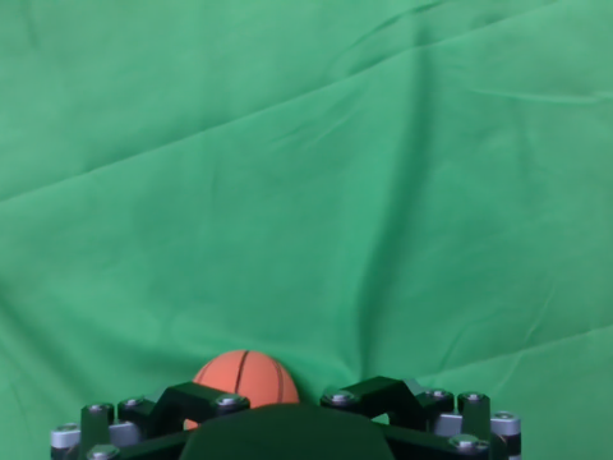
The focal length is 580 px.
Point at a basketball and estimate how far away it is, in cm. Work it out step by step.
Location: (247, 375)
Opposite edges: (212, 360), (298, 398)
Size in the image = √((298 − 212)² + (398 − 360)²) = 94 px
Real size ≈ 5.0 cm
Depth = focal length × real size / size in the image = 580 × 5.0 / 94 = 30.9 cm
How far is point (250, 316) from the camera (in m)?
0.34
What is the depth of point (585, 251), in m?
0.32
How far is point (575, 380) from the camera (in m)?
0.32
